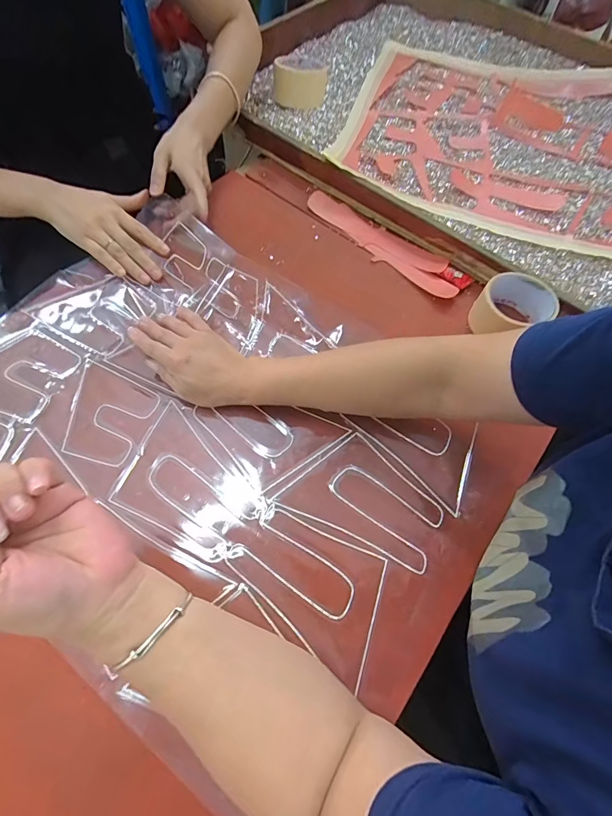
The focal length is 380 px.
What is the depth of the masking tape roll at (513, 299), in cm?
48.6
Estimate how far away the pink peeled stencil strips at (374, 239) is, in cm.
55.8
